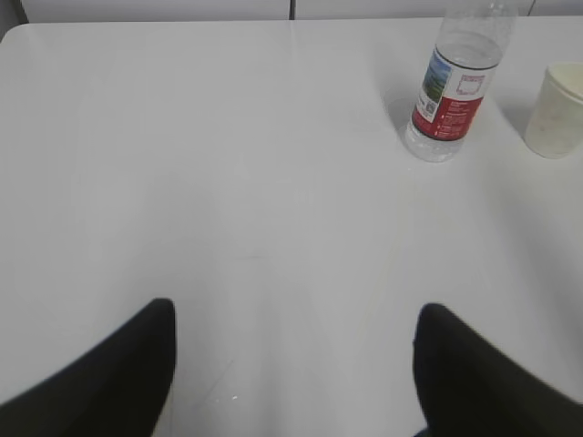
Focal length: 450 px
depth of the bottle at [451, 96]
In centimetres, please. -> about 42.4 centimetres
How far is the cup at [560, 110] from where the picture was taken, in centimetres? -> about 45.5 centimetres
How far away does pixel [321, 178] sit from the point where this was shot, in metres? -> about 0.464 metres
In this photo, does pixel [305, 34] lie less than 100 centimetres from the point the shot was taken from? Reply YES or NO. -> YES
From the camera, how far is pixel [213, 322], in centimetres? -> about 35.5 centimetres
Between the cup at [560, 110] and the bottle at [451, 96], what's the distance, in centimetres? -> about 12.5 centimetres
